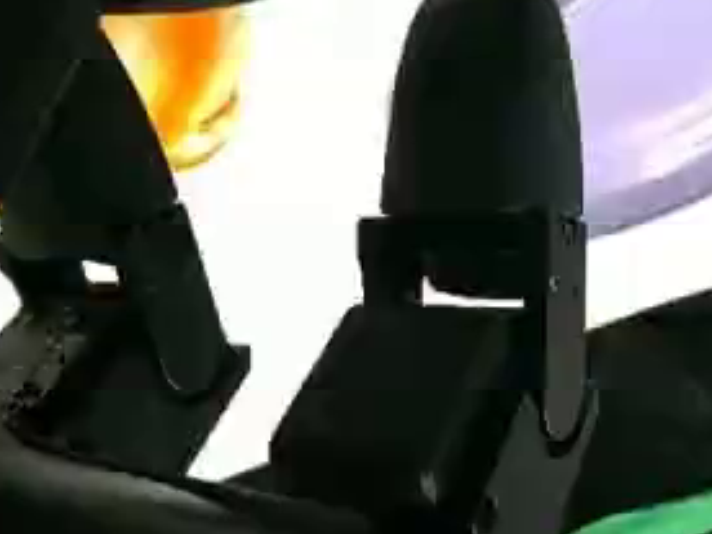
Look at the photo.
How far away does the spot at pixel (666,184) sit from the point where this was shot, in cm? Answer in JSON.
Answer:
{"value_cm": 41}
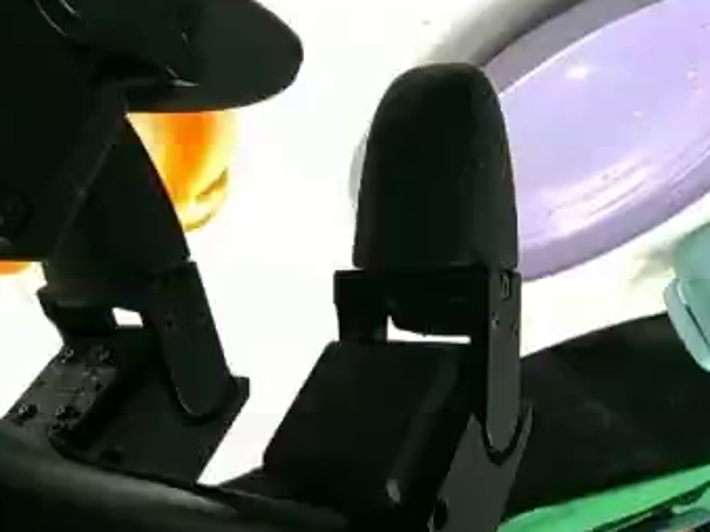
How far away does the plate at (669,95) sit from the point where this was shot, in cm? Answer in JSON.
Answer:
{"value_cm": 35}
